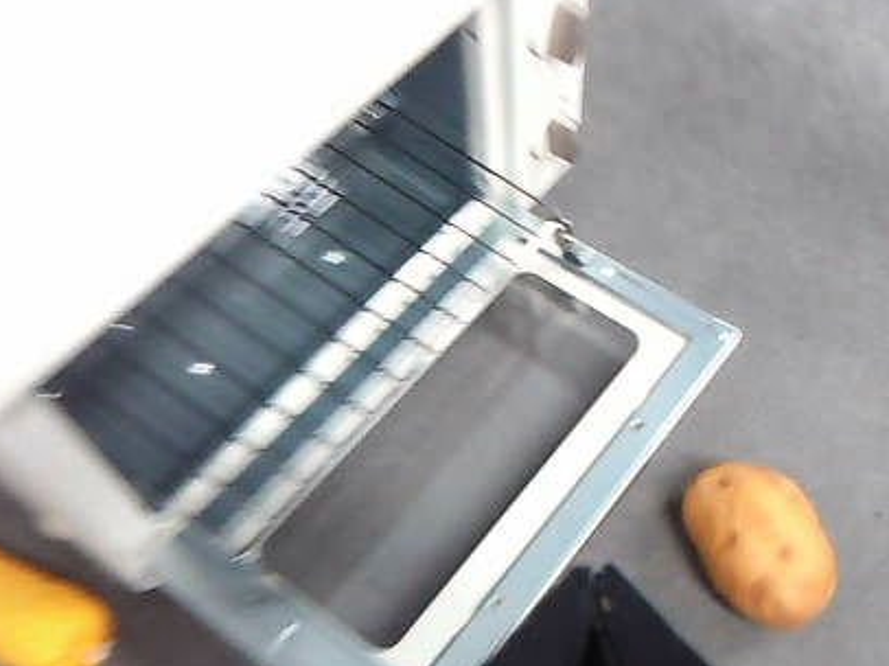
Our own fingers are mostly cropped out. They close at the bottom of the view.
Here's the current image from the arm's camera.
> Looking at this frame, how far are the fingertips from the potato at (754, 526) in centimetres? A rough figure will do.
39cm
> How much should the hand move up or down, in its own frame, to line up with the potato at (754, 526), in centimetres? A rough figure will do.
17cm down
